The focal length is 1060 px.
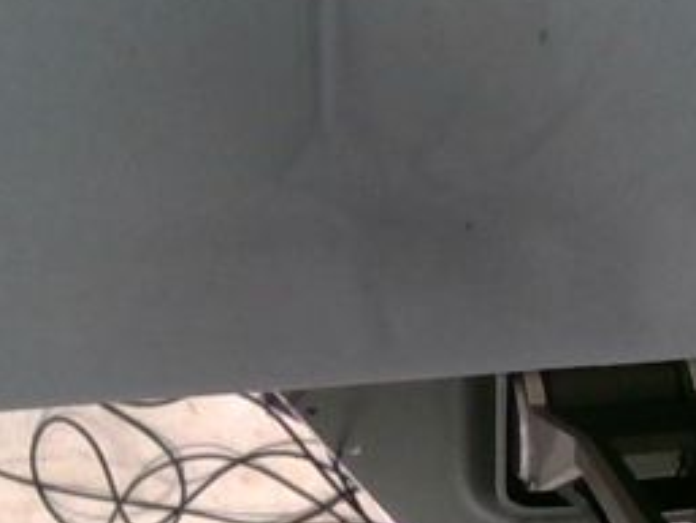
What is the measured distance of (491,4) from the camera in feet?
0.721

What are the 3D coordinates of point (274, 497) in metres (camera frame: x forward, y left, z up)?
(1.255, 0.087, -0.283)

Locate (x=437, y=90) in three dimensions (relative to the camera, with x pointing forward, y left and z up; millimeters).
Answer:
(227, -19, 36)

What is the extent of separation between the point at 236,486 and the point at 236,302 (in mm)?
1040

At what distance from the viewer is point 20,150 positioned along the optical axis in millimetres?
228

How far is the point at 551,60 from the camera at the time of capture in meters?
0.226

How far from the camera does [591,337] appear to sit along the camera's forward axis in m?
0.255

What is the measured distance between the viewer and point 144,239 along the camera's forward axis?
0.780 ft

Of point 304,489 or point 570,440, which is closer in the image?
point 570,440

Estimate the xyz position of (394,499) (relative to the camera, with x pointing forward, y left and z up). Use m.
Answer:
(0.933, -0.042, -0.215)

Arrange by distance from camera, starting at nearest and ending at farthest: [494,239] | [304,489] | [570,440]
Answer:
[494,239]
[570,440]
[304,489]

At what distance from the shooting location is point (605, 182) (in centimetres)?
23.8

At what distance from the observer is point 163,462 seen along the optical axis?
1232 millimetres

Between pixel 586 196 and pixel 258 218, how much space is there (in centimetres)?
7.4

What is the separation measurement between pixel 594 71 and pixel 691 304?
2.55 inches

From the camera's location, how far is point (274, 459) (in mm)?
1234

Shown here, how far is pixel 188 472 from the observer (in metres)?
1.240

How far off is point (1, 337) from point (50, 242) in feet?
0.088

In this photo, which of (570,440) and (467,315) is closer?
(467,315)

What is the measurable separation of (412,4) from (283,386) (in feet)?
0.311

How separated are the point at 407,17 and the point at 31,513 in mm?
1167

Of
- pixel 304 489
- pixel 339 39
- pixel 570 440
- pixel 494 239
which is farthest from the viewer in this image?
pixel 304 489

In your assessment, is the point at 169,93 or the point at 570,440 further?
the point at 570,440
